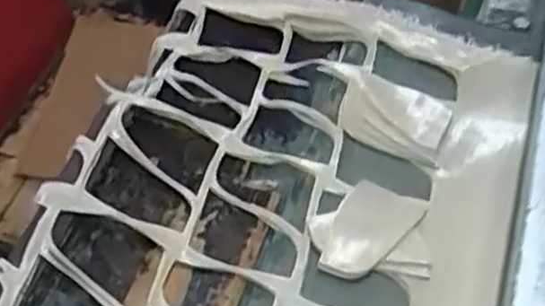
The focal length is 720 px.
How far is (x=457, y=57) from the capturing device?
0.74 m

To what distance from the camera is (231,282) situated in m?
0.58

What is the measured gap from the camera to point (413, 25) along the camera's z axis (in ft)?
2.51

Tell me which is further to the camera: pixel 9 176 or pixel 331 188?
pixel 9 176

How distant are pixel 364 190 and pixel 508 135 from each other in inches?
6.67

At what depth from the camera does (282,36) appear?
2.546 feet

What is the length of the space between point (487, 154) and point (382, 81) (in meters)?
0.12

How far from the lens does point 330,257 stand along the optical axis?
577 millimetres

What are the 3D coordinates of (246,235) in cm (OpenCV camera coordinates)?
(-2.2, 7.1, 62.0)

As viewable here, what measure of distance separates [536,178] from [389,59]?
24.3 cm

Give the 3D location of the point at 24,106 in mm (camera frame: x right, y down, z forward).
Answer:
(-693, -130, 2084)

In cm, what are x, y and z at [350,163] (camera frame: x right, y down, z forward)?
(7.2, 1.0, 65.6)

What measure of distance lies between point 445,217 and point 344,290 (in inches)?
4.55

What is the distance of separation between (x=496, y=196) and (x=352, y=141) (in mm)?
140

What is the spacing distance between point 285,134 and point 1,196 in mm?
1400

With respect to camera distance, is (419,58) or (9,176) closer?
(419,58)

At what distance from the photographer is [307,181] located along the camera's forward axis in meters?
0.65

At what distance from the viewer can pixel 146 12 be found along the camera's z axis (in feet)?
7.53

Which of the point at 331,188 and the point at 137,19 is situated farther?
the point at 137,19

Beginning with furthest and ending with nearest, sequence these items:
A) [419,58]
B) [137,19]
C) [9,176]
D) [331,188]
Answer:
[137,19]
[9,176]
[419,58]
[331,188]

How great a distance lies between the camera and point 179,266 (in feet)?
1.94

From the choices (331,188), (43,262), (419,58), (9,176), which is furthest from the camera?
(9,176)

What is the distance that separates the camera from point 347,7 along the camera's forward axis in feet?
2.55
